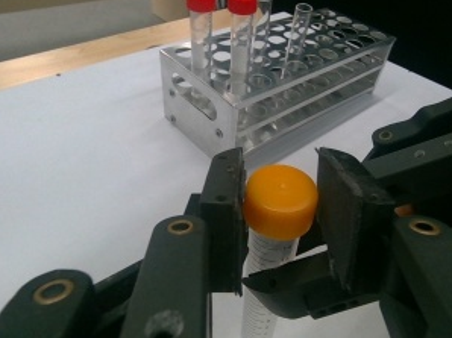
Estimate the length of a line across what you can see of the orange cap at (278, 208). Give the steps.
Physical span ≈ 2.3 cm
Edge pixels: (271, 238), (288, 167)
Span in the image = sqrt((288 - 271)^2 + (238 - 167)^2) = 73 px
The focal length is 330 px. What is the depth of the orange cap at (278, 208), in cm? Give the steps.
Depth = focal length * physical span / span in the image = 330 * 2.3 / 73 = 10.4 cm
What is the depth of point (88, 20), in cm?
201.1
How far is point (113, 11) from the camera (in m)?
2.14
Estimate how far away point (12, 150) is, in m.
0.28
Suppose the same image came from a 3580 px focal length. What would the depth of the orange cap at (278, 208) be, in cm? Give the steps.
Depth = focal length * physical span / span in the image = 3580 * 2.3 / 73 = 112.8 cm
